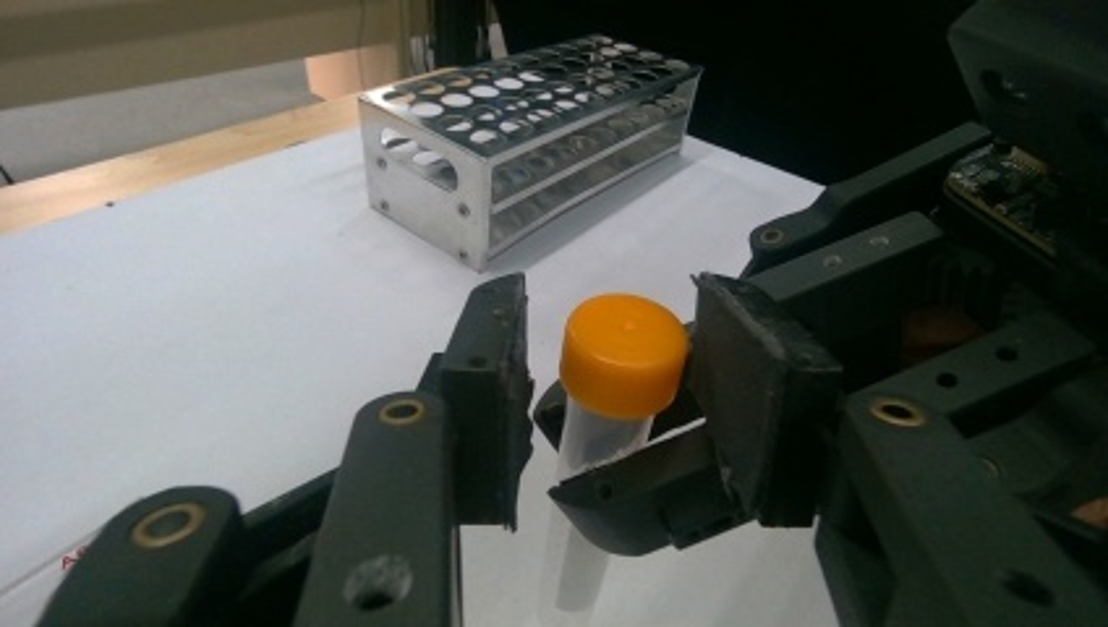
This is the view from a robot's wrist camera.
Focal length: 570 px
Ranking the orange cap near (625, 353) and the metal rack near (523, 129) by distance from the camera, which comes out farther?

The metal rack.

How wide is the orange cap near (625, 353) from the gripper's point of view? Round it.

~0.02 meters.

